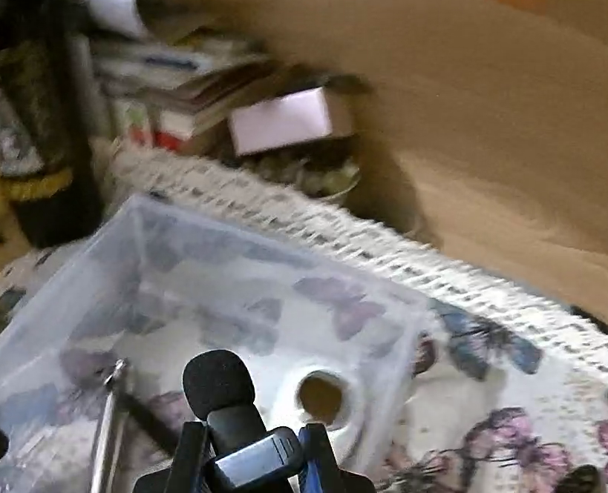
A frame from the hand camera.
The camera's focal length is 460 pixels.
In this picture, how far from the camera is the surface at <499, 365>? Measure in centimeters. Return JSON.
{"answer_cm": 27.3}
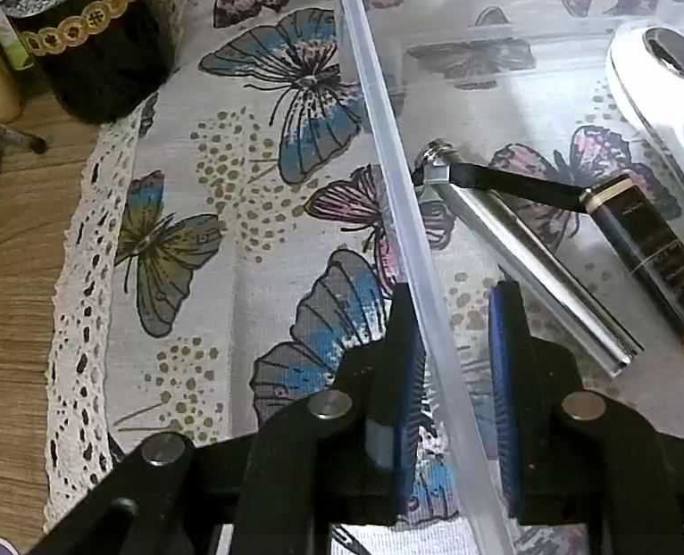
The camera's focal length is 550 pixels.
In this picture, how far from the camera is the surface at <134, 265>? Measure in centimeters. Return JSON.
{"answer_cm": 20.4}
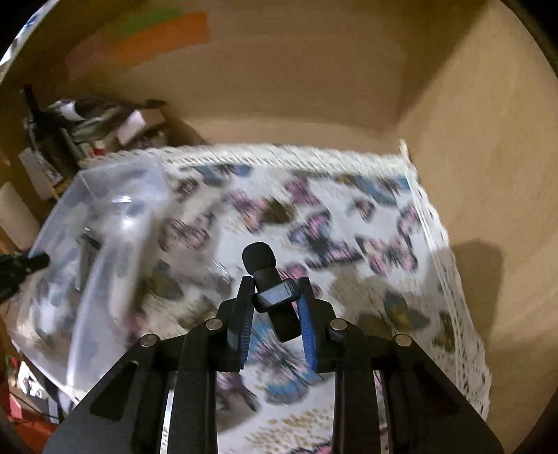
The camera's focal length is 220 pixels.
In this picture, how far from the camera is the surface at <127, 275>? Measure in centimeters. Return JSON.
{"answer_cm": 18.2}
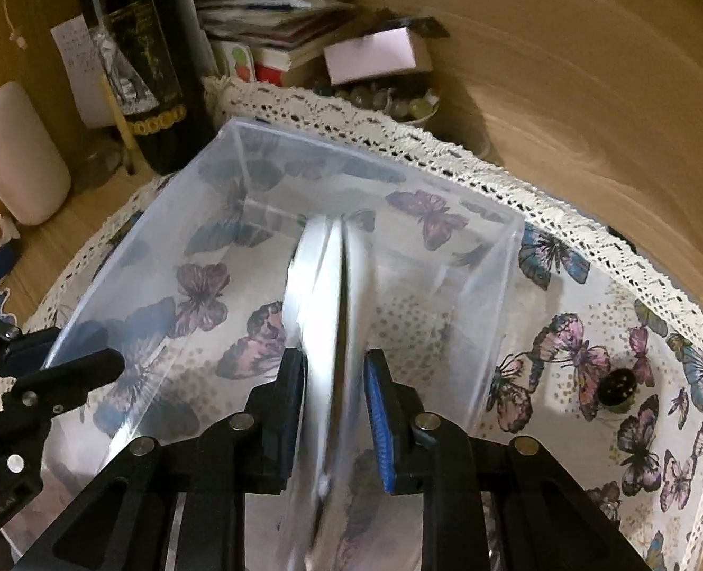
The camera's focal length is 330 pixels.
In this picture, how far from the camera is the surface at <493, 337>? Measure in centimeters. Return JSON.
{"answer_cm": 11.1}
